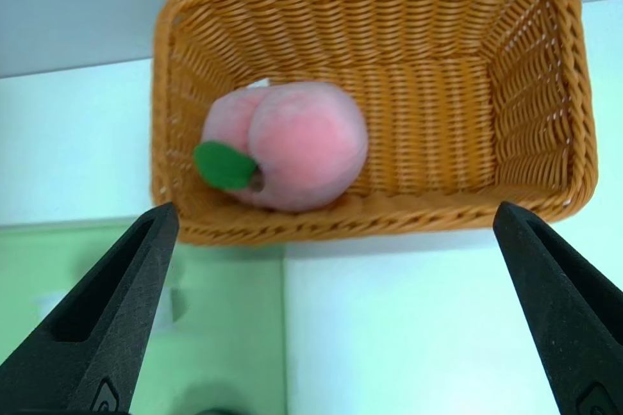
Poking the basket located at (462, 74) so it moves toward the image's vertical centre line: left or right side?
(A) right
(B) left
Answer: A
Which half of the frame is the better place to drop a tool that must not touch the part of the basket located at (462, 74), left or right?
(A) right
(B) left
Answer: B
